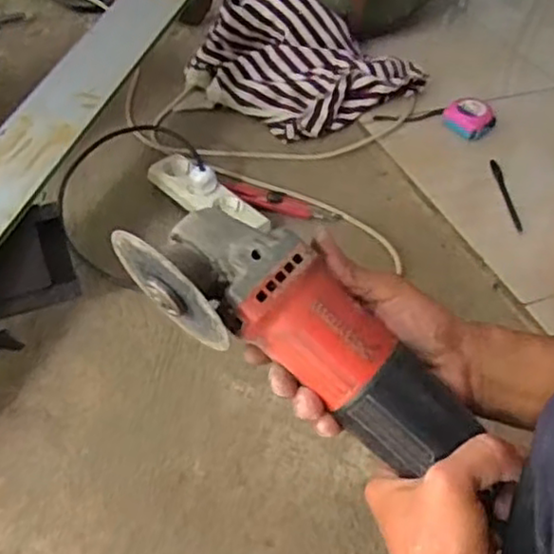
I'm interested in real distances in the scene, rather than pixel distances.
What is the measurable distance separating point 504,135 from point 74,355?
0.74 metres

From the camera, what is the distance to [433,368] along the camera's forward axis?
1.446 ft

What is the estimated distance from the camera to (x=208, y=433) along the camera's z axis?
2.375 feet

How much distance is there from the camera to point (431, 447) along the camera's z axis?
398mm

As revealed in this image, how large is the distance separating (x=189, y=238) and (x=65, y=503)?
1.208 ft

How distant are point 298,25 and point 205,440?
2.317ft

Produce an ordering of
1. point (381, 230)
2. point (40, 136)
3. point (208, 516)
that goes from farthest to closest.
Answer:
point (381, 230) → point (40, 136) → point (208, 516)

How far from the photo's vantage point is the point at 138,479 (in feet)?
2.19

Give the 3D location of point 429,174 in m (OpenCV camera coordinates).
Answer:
(0.220, -0.149, 1.014)

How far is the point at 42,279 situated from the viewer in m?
0.71

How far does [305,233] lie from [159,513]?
0.44 meters

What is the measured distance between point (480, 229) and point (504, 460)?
23.60 inches

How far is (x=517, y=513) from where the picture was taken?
0.41m

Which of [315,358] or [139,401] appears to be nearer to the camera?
[315,358]

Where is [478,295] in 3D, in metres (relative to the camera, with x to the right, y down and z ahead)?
(0.249, 0.023, 0.864)

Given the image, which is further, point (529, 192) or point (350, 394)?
point (529, 192)

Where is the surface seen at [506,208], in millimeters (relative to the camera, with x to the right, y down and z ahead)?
(318, -95, 977)

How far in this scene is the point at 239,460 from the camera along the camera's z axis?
0.70 metres

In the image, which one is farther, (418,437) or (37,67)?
(37,67)

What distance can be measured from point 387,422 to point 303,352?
0.06 m

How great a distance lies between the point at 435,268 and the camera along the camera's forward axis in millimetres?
900

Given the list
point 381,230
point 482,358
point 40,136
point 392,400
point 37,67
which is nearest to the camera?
point 392,400

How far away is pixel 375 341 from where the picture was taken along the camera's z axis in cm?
41.1
